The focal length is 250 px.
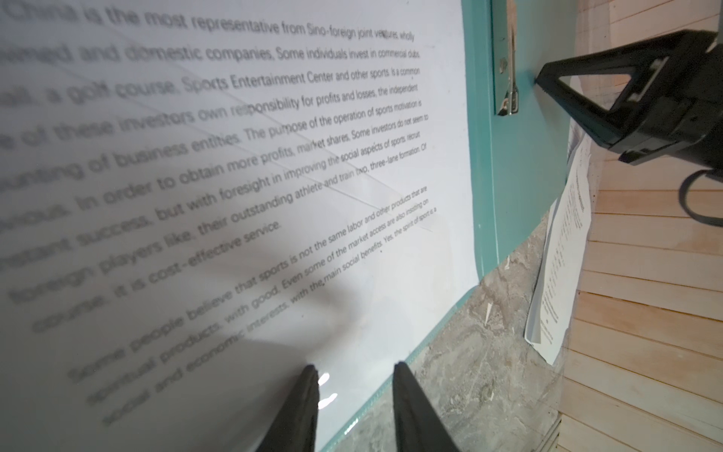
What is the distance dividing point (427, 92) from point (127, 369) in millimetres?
142

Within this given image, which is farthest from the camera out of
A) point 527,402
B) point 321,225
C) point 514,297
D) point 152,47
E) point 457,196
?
point 527,402

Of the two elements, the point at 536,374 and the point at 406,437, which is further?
the point at 536,374

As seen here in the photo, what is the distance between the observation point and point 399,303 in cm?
12.7

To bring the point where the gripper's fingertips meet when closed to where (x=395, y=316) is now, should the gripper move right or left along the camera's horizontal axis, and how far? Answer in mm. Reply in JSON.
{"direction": "right", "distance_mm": 21}

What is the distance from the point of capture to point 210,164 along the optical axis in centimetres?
6.6

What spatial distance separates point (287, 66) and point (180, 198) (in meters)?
0.047

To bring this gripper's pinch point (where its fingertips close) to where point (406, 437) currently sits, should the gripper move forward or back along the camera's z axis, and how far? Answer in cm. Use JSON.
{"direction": "back", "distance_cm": 2.0}

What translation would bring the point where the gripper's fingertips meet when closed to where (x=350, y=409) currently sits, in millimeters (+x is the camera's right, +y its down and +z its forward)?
(-1, 23, 19)

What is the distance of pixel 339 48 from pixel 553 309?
44.8cm

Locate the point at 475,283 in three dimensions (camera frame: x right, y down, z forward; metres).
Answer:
(0.090, 0.036, 0.187)

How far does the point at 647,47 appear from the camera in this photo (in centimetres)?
17.3

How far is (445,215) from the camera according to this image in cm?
14.4

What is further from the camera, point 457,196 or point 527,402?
point 527,402

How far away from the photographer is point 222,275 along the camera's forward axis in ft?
0.235

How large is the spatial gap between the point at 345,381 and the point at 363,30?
12.9cm

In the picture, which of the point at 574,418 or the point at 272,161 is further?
the point at 574,418

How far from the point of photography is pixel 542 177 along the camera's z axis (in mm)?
265

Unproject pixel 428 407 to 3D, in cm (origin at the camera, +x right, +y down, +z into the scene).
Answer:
(2.1, 4.6, 7.1)

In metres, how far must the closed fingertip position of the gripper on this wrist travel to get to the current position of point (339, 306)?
0.025

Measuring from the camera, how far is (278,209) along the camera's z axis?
7.9cm

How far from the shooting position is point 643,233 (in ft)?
1.871

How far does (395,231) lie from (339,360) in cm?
5.8

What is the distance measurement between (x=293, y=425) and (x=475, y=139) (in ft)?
0.532

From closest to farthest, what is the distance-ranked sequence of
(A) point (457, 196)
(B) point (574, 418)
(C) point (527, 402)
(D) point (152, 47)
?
(D) point (152, 47) → (A) point (457, 196) → (C) point (527, 402) → (B) point (574, 418)

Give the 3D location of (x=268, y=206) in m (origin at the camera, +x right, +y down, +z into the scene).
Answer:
(-0.026, -0.007, 0.077)

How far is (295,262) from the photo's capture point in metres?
0.086
